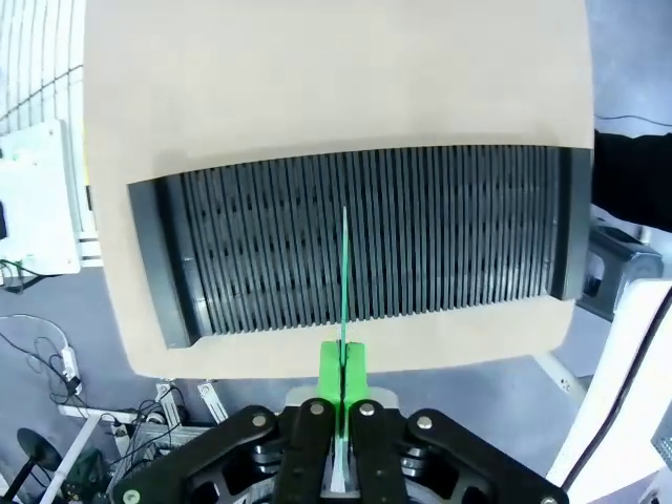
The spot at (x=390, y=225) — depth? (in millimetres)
approximately 374 mm
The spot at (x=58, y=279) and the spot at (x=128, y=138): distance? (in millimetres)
approximately 1388 mm
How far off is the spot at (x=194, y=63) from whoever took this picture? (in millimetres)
approximately 326 mm
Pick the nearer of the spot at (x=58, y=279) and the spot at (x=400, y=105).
the spot at (x=400, y=105)
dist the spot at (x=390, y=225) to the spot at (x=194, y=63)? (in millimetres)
approximately 261 mm
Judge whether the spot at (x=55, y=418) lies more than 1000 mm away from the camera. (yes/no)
yes
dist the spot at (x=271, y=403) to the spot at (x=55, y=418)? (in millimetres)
approximately 1301 mm
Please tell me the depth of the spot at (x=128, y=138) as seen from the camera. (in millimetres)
approximately 343 mm
